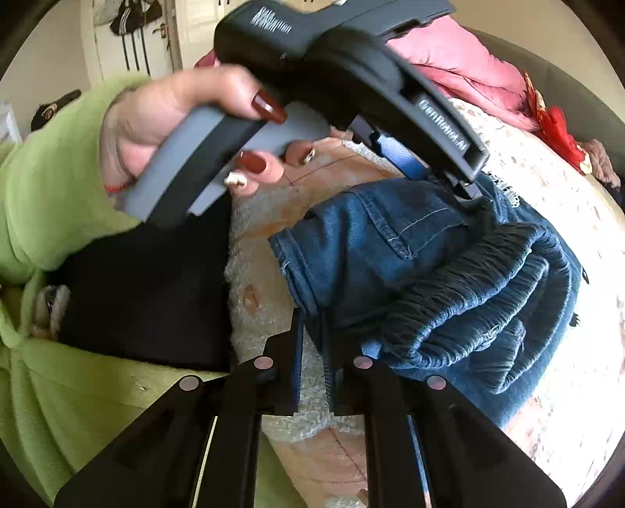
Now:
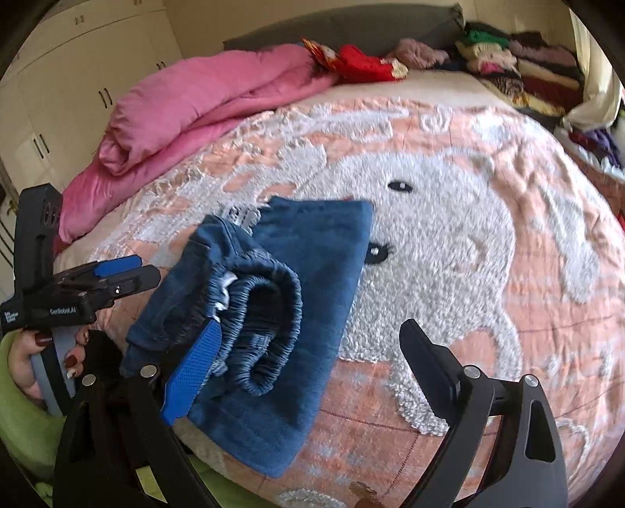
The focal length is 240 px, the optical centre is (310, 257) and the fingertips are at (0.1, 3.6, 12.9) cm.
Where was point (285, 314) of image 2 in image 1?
[536, 317]
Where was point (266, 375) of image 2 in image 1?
[509, 375]
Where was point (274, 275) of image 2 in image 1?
[556, 271]
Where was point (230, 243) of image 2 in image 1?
[500, 206]
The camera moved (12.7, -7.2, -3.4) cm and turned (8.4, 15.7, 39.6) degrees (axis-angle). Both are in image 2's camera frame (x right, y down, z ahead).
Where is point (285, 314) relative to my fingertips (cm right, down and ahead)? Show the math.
In image 1: (536, 317)
Lens distortion: too large to triangulate
Depth by eye ≈ 15.1 cm
Right of the camera = (x - centre x) · depth / focal length = (285 - 310) · 15.1 / 240 = -1.6 cm
Down from the camera = (y - centre y) · depth / focal length = (314 - 257) · 15.1 / 240 = 3.6 cm
From the fingertips = (right, down, depth) - fingertips = (-1.6, 3.6, 15.1) - (0.1, 3.6, 12.9) = (-1.7, 0.0, 2.2) cm
Is that point where the fingertips would close? no
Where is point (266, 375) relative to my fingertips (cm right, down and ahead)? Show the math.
In image 1: (509, 375)
Lens distortion: too large to triangulate
Depth by eye ≈ 13.9 cm
Right of the camera ≈ -2.8 cm
Down from the camera ≈ 7.6 cm
From the fingertips = (right, down, depth) - fingertips = (-2.8, 7.6, 13.9) - (0.1, 3.6, 12.9) = (-2.9, 4.0, 1.0) cm
Is that point where the fingertips would close? no
